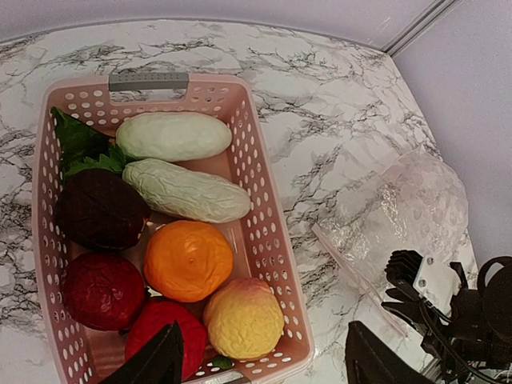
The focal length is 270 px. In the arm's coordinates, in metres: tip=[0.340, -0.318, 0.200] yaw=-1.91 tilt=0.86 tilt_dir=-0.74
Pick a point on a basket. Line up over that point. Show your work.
Basket: pixel (88, 355)
Spot straight below the gripper: (191, 306)
Offset right in the image ≈ -0.105 m
Offset up in the image ≈ -0.057 m
Image right, in the arm's axes = (cos(yaw), sin(yaw)) = (cos(-1.91), sin(-1.91)) = (-0.333, -0.943)
Image up, in the arm's axes = (-sin(yaw), cos(yaw)) = (0.943, -0.333)
Move = offset right × image right + offset up × image up = -0.105 × (-0.333, -0.943) + (-0.057) × (0.943, -0.333) = (-0.019, 0.118) m
New position = tip + move = (0.340, -0.318) + (-0.019, 0.118) = (0.321, -0.200) m
Length of the move = √((-0.019)² + 0.118²) = 0.120 m
Lined up to begin with (within 0.02 m)? 0.120 ≥ 0.02, so no
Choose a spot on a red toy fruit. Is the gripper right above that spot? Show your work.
Red toy fruit: pixel (104, 294)
Spot straight below the gripper: (191, 306)
Offset right in the image ≈ -0.079 m
Offset up in the image ≈ 0.009 m
Image right, in the arm's axes = (cos(yaw), sin(yaw)) = (cos(-1.91), sin(-1.91)) = (-0.333, -0.943)
Image up, in the arm's axes = (-sin(yaw), cos(yaw)) = (0.943, -0.333)
Move = offset right × image right + offset up × image up = -0.079 × (-0.333, -0.943) + 0.009 × (0.943, -0.333) = (0.035, 0.071) m
New position = tip + move = (0.340, -0.318) + (0.035, 0.071) = (0.375, -0.247) m
Length of the move = √(0.035² + 0.071²) = 0.079 m
Lined up (within 0.02 m)? 0.079 ≥ 0.02, so no
